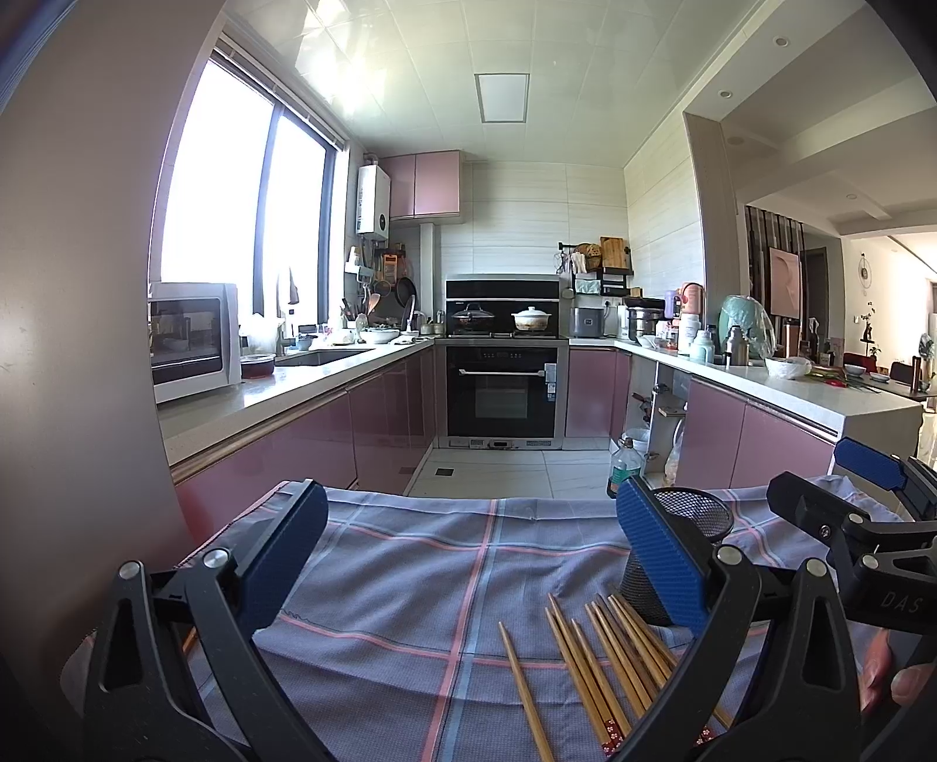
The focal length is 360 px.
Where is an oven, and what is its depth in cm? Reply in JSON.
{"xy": [502, 395], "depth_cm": 249.8}
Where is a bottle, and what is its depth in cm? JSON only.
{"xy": [626, 461], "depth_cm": 174.7}
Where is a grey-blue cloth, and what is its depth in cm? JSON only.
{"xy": [385, 649], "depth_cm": 21.4}
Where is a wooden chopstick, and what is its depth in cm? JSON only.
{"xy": [519, 676], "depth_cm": 19.1}
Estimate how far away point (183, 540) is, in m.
0.310
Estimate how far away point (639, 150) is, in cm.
216.6
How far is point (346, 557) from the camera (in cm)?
32.5
